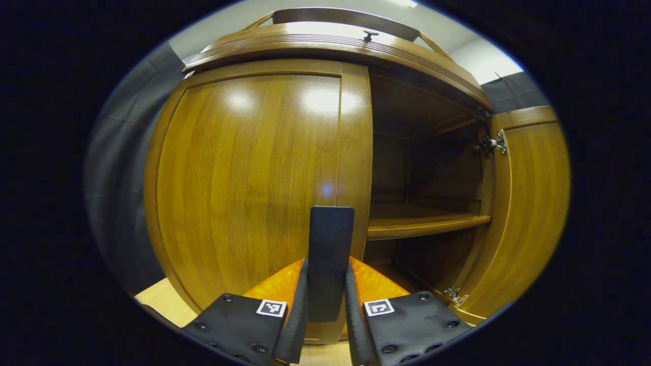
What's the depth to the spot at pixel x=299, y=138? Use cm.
14.2
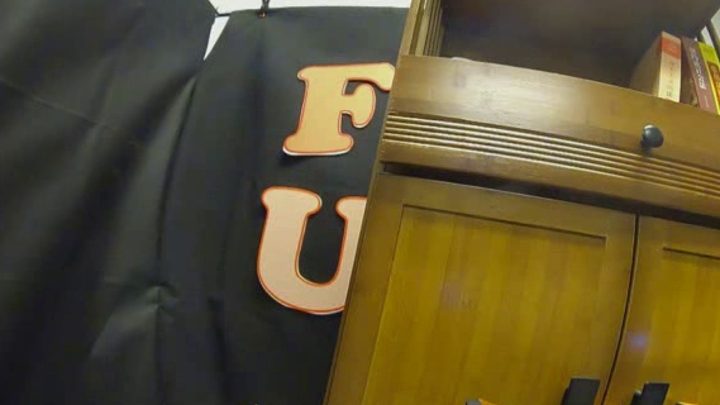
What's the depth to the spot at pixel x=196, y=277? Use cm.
115.5
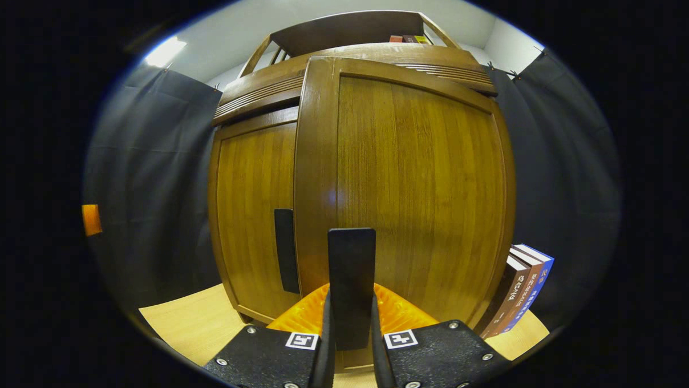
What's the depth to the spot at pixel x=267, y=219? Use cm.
28.6
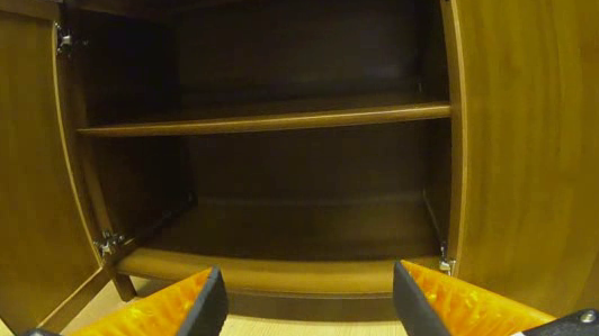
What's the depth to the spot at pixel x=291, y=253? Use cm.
60.9
